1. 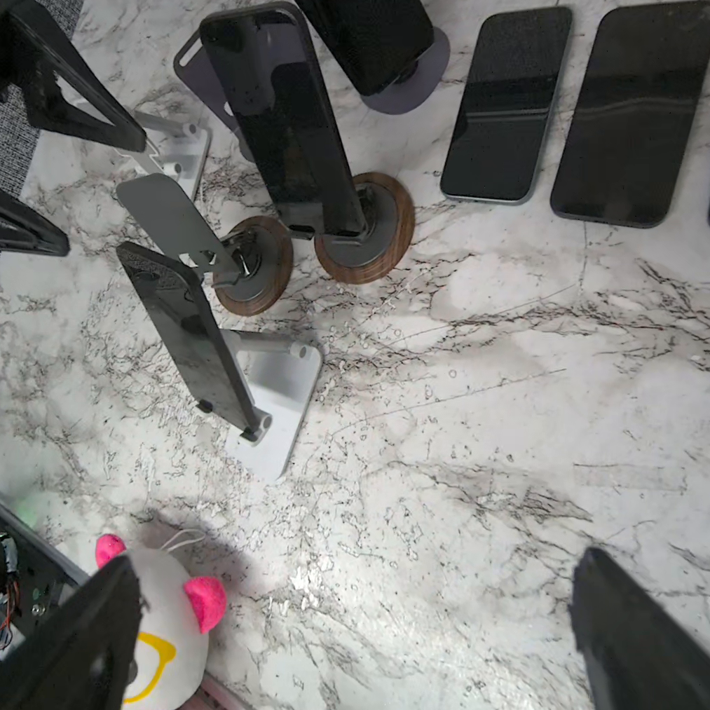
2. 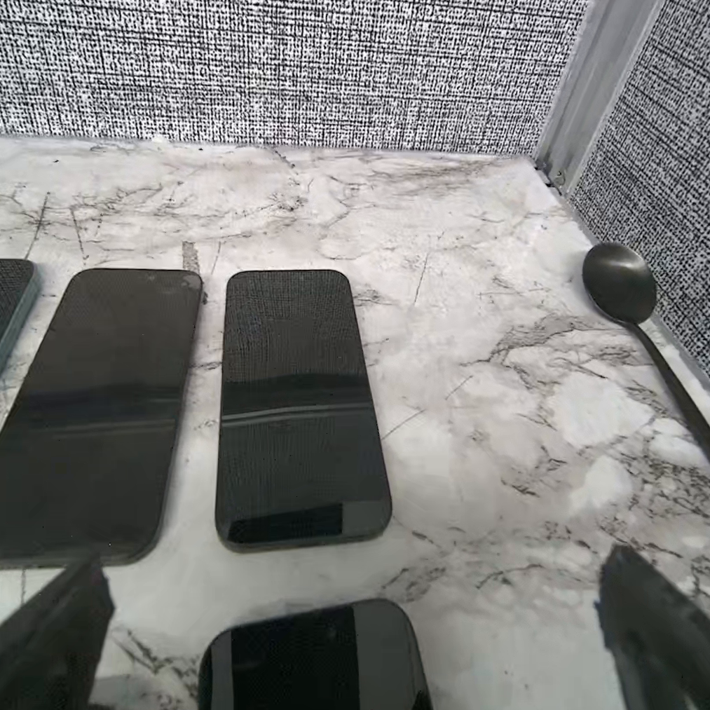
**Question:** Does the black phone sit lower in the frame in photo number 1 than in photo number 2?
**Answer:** no

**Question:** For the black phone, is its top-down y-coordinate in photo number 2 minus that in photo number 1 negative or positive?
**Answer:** positive

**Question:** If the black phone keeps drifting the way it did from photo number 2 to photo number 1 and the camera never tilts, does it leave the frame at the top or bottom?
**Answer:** top

